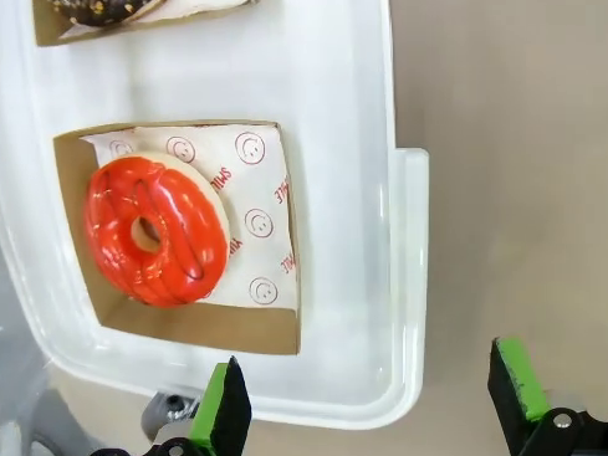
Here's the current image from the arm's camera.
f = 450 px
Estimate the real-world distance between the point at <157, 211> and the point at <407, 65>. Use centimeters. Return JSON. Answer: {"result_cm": 14.7}
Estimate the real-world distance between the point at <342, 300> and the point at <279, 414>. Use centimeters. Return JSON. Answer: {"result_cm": 9.3}
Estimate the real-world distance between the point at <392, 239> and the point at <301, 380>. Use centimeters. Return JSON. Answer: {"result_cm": 12.0}
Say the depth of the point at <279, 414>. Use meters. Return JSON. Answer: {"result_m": 0.281}
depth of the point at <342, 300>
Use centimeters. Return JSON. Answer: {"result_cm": 25.9}
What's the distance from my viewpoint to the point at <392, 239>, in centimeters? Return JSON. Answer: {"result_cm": 22.0}
